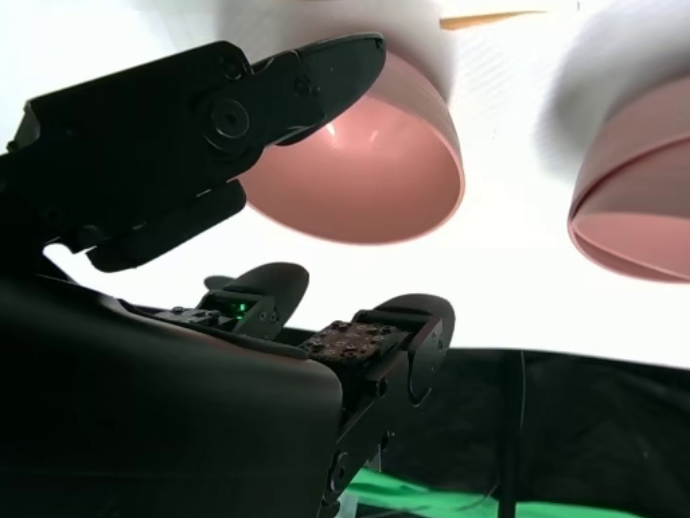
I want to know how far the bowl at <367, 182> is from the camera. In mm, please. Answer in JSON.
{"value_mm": 313}
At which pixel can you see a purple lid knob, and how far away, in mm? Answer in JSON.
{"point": null, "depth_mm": null}
